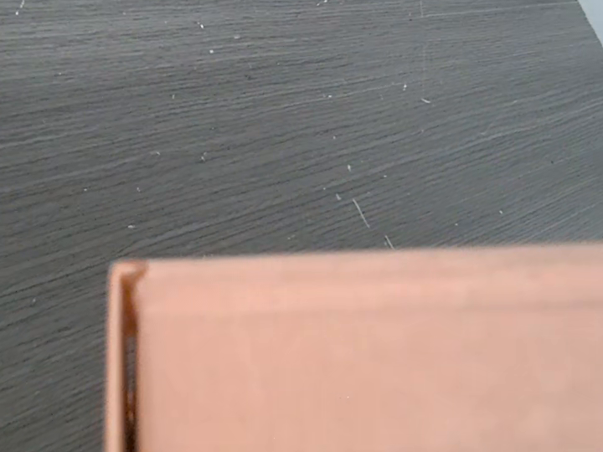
Query: What's the length of the vector from the point at (238, 193) to the point at (136, 96)? Answer in inches.
Result: 2.6 inches
Query: depth check: the point at (191, 30) vs the point at (461, 37), which is farther
Result: the point at (461, 37)
Query: distance from camera to the point at (46, 87)? Answer in inches.
Result: 8.7 inches
Query: For this image, determine the depth of the point at (136, 96). Answer in inches.
Result: 9.9 inches
Query: the depth at the point at (100, 68)? Answer in inches.
Result: 9.6 inches
